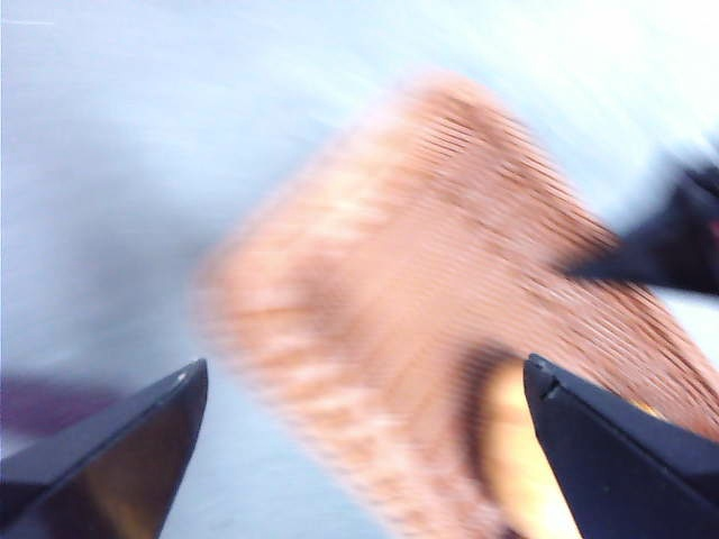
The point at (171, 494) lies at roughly 109 millimeters from the camera.
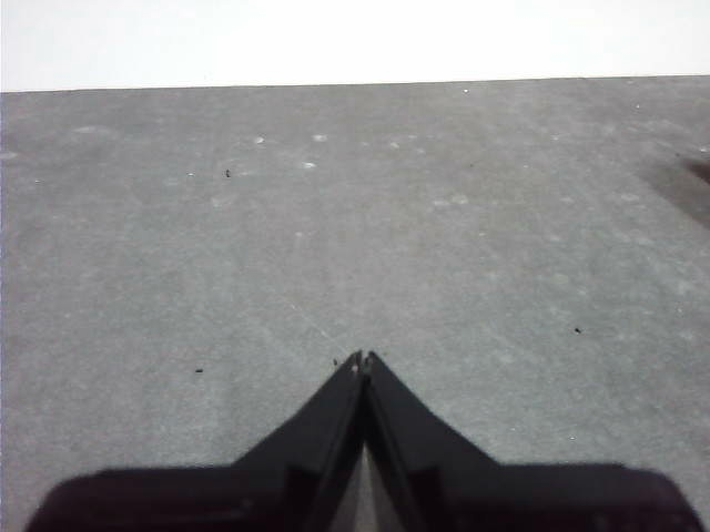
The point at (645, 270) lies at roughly 360 millimeters from the camera.
